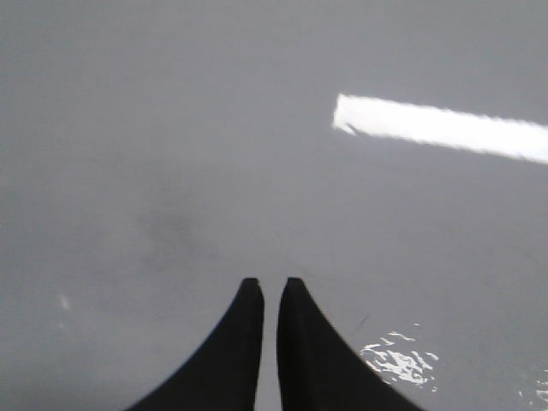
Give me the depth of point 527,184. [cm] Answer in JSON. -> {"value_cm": 28.4}
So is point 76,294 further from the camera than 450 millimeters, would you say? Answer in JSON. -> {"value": false}
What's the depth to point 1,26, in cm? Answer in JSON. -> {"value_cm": 31.8}
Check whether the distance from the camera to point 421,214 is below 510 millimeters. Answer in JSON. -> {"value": true}
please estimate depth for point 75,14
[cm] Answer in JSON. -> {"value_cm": 32.0}
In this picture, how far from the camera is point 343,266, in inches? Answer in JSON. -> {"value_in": 10.9}
